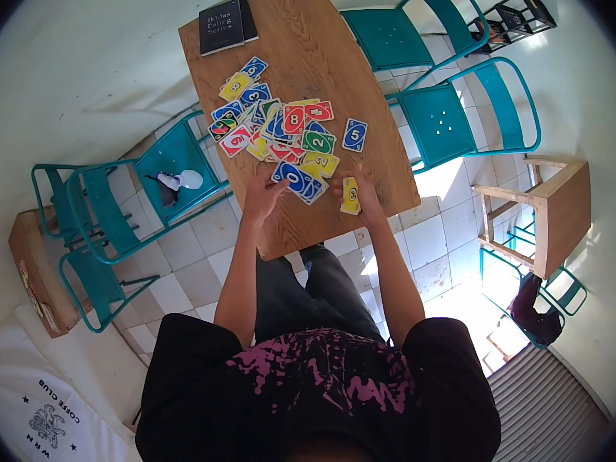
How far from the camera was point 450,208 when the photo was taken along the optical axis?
1340mm

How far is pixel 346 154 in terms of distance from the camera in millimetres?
597

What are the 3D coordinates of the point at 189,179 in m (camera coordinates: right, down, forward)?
(-0.434, -0.191, 0.778)

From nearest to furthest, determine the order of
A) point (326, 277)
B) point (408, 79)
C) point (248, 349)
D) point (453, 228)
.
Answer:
point (248, 349) < point (326, 277) < point (408, 79) < point (453, 228)

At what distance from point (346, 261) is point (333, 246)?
0.449ft

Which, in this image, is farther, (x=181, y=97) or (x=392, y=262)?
(x=181, y=97)

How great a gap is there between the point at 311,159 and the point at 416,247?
1072 millimetres

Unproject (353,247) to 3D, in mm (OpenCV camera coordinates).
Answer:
(289, 103, 1466)

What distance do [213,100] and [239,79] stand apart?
3.60 inches

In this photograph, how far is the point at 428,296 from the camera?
147.9cm

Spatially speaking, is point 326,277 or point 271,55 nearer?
point 271,55

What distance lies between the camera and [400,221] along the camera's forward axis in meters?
1.35

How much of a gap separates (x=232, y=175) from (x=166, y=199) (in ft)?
1.40

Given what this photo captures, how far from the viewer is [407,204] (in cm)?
63.7

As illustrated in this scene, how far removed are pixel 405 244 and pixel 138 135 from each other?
1.73 m

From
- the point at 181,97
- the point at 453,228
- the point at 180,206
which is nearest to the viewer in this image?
the point at 180,206

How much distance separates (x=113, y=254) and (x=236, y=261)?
55.7 centimetres

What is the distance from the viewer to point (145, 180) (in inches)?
32.56

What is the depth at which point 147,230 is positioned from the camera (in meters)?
1.31

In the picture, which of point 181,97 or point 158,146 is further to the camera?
point 181,97

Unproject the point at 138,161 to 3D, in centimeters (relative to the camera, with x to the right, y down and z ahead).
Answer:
(-73.2, -30.6, 79.9)

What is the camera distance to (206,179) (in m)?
0.83

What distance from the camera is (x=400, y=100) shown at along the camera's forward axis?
78.0 cm
